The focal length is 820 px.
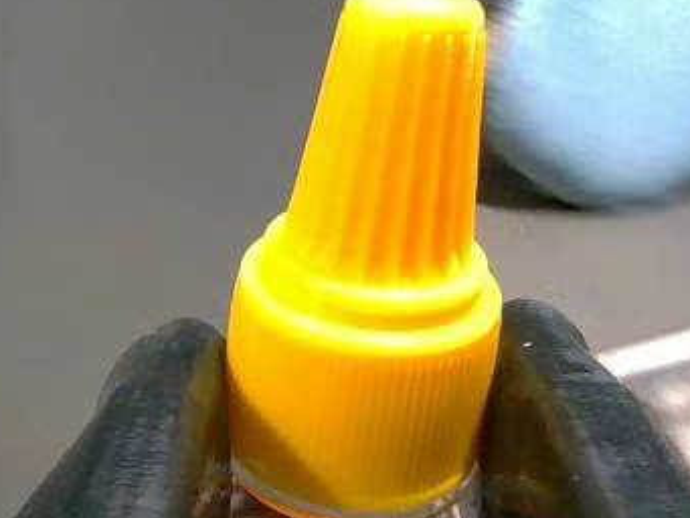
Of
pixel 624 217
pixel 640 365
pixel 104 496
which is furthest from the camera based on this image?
pixel 624 217

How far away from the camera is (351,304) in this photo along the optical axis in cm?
7.3

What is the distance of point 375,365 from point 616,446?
0.069 ft

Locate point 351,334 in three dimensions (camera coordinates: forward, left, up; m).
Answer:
(0.073, 0.000, -0.007)

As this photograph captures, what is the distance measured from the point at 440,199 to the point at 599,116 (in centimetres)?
80.0

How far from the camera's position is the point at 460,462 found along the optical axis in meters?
0.084

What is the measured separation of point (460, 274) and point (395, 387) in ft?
0.040

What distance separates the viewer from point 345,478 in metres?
0.079

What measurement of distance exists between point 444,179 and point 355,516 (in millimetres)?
35

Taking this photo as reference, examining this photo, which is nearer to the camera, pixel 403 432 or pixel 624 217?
pixel 403 432

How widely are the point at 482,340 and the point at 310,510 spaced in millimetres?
25

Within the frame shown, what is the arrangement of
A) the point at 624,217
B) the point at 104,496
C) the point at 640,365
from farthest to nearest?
the point at 624,217 → the point at 640,365 → the point at 104,496

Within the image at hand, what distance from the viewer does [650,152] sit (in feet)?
2.775

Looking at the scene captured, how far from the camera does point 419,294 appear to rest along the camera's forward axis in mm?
74

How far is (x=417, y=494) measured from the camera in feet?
0.269

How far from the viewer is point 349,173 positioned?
0.235ft

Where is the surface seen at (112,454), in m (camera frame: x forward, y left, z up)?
(0.065, 0.019, -0.016)

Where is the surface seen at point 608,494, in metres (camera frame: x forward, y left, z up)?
(0.063, -0.020, -0.018)

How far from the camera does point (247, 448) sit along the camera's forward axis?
0.274ft

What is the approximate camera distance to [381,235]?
0.237 ft

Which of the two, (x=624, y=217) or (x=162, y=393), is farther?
(x=624, y=217)

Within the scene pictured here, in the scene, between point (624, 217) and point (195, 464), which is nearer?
point (195, 464)
